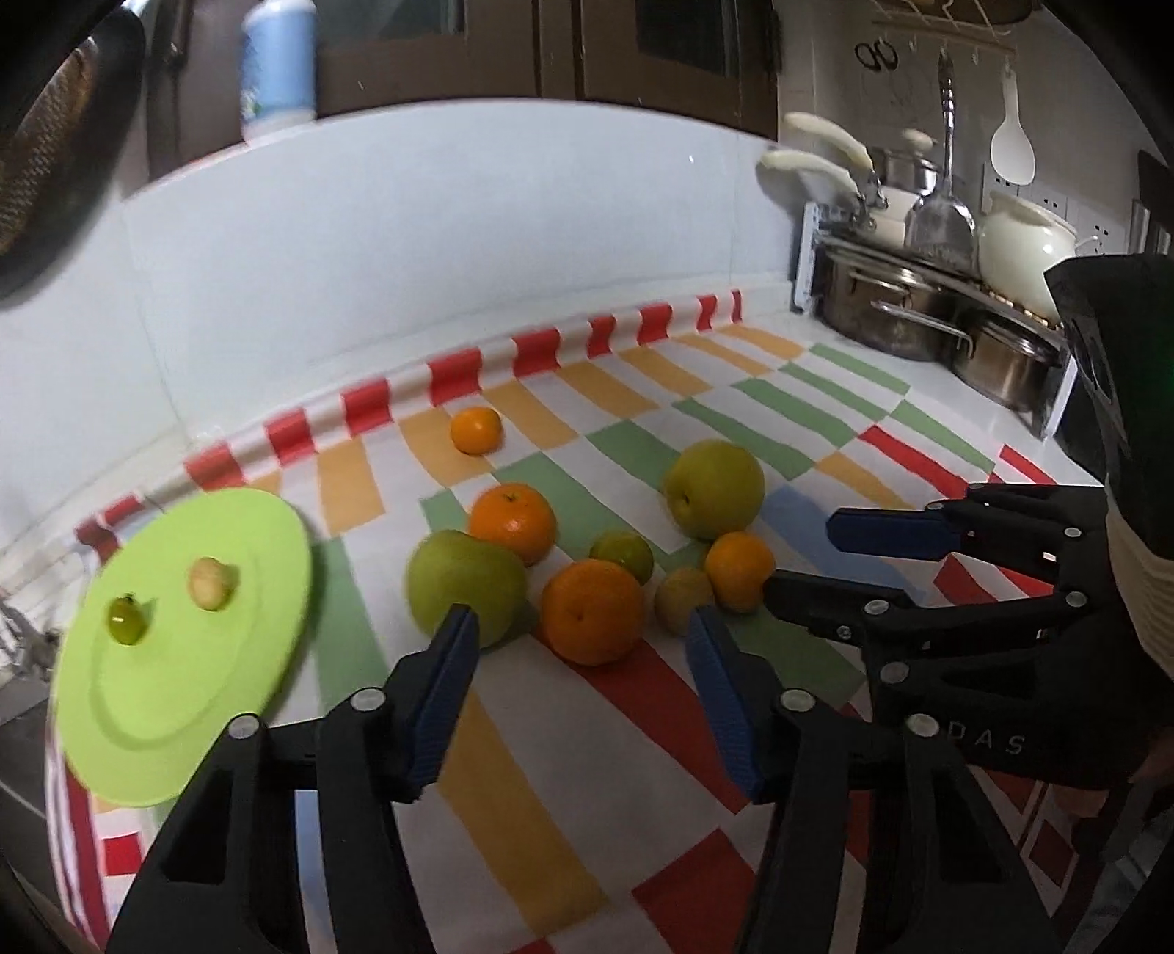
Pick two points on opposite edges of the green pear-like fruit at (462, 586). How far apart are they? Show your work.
Real size ≈ 5.0 cm
Edge pixels: (405, 574), (529, 602)
Size in pixels = √((529 - 405)² + (602 - 574)²) = 127 px
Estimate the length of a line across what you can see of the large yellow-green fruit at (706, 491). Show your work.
Real size ≈ 5.1 cm
Edge pixels: (666, 506), (762, 471)
Size in pixels = √((762 - 666)² + (506 - 471)²) = 102 px
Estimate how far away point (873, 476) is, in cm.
26.3
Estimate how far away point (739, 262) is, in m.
0.481
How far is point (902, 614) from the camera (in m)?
0.093
